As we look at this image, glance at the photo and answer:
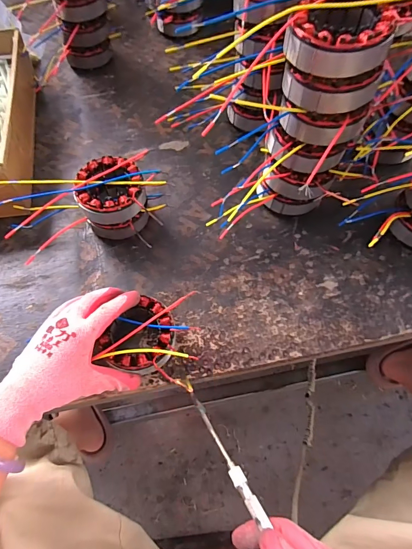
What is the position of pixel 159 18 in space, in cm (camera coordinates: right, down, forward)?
(-9.1, -47.6, 65.4)

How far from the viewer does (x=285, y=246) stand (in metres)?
0.472

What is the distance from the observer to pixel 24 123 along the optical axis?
48.7cm

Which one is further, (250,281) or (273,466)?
(273,466)

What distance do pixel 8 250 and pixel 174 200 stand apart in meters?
0.240

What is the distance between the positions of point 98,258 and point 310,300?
273 mm

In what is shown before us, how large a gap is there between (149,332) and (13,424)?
0.571 ft

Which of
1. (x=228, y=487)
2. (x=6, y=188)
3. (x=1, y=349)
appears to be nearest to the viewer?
(x=1, y=349)

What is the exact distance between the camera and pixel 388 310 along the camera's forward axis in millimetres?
434

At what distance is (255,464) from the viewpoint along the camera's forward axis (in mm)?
836

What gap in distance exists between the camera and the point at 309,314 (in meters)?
0.427

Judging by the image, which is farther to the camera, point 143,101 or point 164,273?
point 143,101

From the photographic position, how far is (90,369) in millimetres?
319

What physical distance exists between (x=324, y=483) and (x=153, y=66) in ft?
3.159

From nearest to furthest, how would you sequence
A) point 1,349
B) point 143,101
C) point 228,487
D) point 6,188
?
point 1,349 < point 6,188 < point 143,101 < point 228,487

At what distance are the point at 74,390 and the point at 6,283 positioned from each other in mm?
203

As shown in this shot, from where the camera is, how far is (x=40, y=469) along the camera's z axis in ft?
1.143

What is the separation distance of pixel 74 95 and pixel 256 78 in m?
0.324

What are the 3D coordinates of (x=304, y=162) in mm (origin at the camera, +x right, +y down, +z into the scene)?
(107, -124, 407)

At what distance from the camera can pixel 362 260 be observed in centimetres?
46.5

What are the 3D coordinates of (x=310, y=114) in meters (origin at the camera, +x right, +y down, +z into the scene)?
(0.100, -0.159, 0.364)

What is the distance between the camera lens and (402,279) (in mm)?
452

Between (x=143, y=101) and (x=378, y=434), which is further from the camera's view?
(x=378, y=434)
